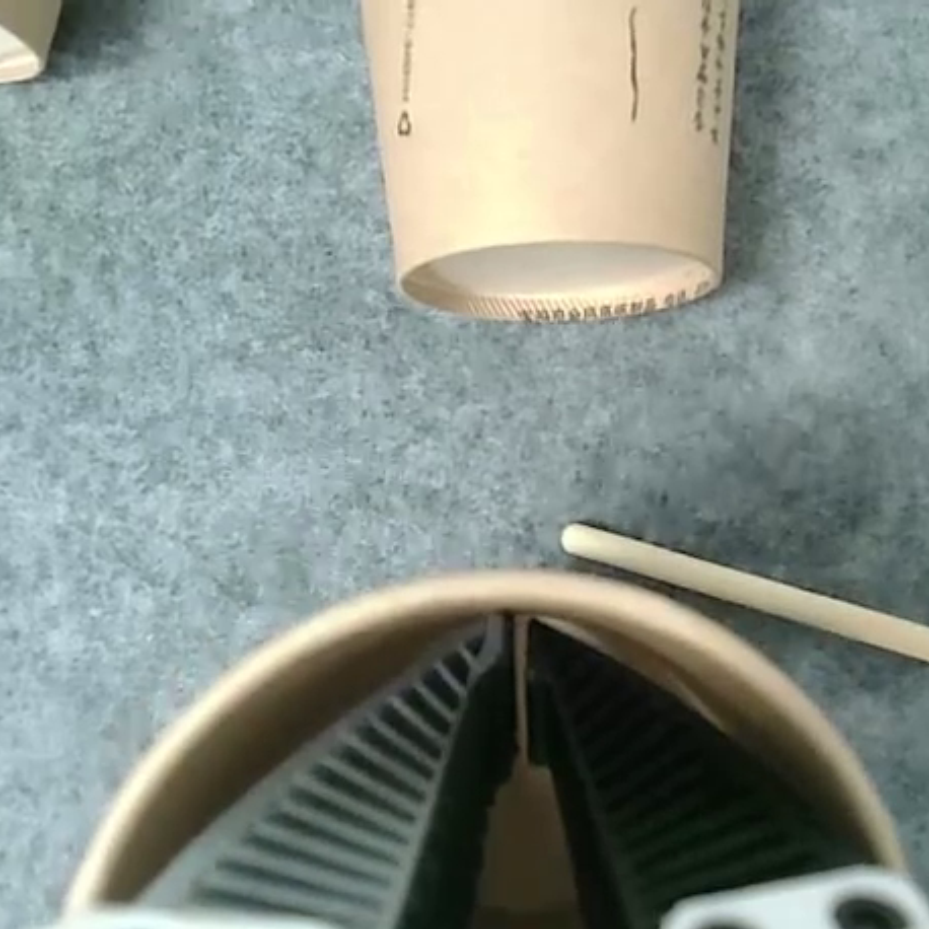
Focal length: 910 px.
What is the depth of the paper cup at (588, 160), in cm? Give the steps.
Actual span ≈ 4.8 cm
Edges: (384, 160), (727, 160)
Span in pixels = 727 - 384 = 343 px
Depth = focal length * actual span / span in pixels = 910 * 4.8 / 343 = 12.7 cm
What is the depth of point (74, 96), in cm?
18.2
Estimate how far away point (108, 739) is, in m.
0.164
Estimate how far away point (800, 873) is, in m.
0.078
